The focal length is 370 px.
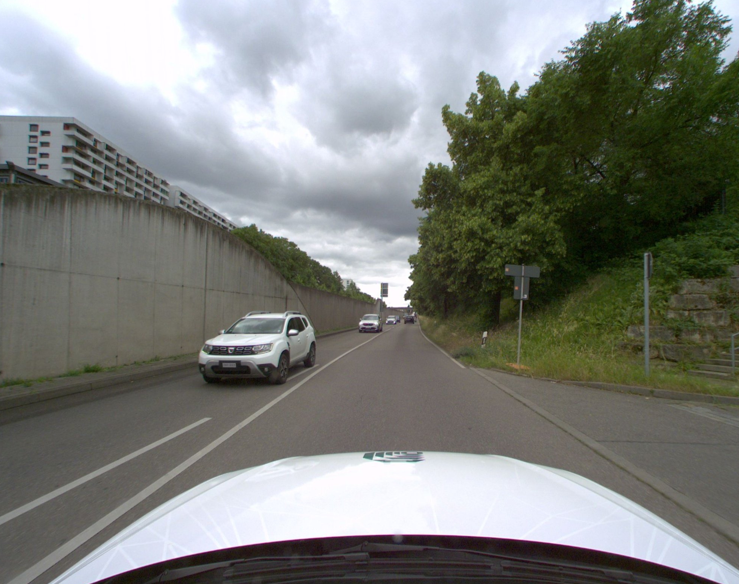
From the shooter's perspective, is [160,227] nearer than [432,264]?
Yes

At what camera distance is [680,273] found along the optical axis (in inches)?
447

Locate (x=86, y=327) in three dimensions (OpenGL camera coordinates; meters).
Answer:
(-6.45, -0.83, -8.71)

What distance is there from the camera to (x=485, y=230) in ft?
48.1

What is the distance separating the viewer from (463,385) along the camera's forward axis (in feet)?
25.4

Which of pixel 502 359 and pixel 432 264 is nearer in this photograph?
pixel 502 359

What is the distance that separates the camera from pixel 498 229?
15.0 metres

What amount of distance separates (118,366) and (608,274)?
1802 cm

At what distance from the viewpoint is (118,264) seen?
9.63m

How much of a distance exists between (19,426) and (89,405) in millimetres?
1079

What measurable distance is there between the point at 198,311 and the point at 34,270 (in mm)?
5496

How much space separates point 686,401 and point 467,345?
8768 millimetres

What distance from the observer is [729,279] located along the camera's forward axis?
10603 mm

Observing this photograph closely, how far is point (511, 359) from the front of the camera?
421 inches

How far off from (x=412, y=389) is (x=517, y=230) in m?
9.51

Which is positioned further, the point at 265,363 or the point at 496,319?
the point at 496,319

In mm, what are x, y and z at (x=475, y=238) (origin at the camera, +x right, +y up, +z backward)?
(4314, 2110, -14625)

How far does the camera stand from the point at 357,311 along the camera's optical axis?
46.2 m

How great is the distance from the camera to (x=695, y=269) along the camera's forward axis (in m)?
11.1

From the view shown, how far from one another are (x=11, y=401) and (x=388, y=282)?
69.3 m

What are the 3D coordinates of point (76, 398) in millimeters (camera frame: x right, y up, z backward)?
(-5261, -1912, -6784)

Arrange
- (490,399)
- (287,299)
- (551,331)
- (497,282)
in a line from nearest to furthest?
(490,399) < (551,331) < (497,282) < (287,299)

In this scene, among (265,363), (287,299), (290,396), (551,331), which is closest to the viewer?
(290,396)
